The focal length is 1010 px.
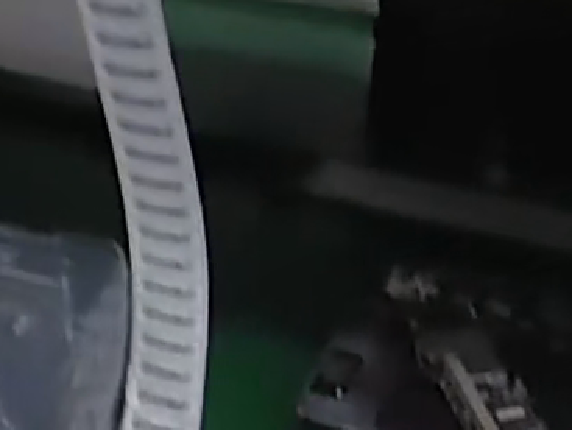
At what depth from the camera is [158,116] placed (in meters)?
0.354

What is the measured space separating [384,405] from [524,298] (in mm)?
132

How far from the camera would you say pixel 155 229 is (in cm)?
38.9

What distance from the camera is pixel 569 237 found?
681 mm

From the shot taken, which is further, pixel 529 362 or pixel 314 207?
pixel 314 207

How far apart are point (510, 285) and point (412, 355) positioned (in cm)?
9.6

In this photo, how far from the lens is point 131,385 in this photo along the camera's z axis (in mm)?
414

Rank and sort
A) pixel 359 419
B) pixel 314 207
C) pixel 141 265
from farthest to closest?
pixel 314 207
pixel 359 419
pixel 141 265

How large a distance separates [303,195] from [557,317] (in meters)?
0.233

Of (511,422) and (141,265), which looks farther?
(511,422)

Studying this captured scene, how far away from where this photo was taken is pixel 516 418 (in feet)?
1.758

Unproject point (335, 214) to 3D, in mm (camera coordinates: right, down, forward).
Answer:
(36, -1, 744)

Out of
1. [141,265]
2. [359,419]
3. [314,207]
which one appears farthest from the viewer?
[314,207]

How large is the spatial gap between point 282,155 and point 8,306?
1.457 feet

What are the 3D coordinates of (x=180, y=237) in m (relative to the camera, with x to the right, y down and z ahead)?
(-0.041, 0.009, 0.386)

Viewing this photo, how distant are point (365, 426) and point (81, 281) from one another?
200mm

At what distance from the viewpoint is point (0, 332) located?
39.1cm

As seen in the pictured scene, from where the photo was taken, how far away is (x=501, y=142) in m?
0.779

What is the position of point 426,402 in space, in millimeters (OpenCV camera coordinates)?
(74, 100, 547)

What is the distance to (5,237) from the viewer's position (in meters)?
0.402

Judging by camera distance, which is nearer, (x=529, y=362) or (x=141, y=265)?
(x=141, y=265)

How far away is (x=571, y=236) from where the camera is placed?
2.252 ft

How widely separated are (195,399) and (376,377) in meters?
0.175
